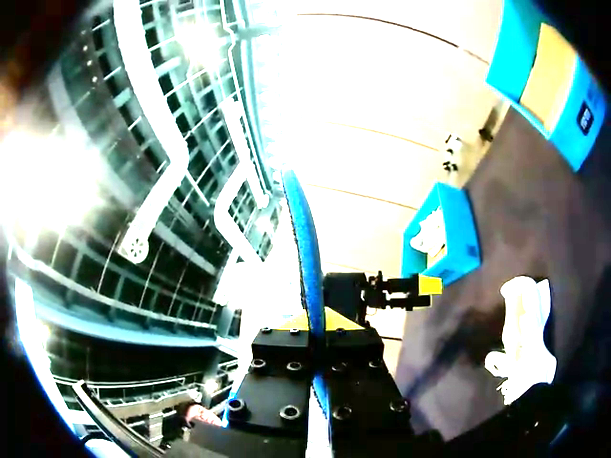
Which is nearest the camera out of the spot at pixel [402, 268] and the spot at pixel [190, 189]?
The spot at pixel [402, 268].
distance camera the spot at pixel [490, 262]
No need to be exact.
About 0.4 m.
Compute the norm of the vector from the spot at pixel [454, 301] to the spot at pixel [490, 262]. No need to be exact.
approx 0.2 m
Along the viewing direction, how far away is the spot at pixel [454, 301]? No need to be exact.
0.5 m or so.
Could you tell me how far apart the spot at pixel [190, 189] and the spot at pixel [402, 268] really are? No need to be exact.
I get 7.0 m.
